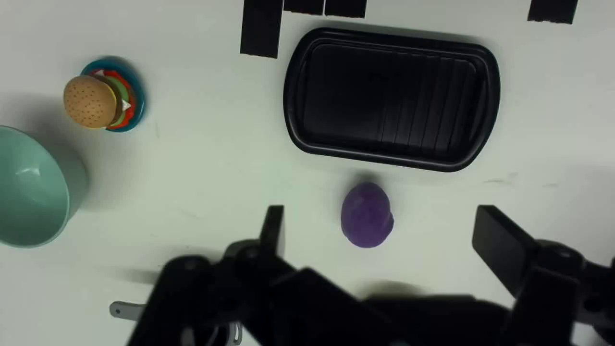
Q: If the arm's fingers were set just wide enough for the purple toy, would they be too wide for the black tray at [489, 96]?
A: no
Q: Centered and lined up on top of the purple toy, would the black tray at [489, 96] extend past both ends of it?
A: yes
Q: Suppose a toy car drives from the black tray at [489, 96] straight to the photo's right side. Does it have to cross the middle of the photo?
A: no
Q: Pushing it away from the image centre, which direction does the black tray at [489, 96] go: left or right?
A: right
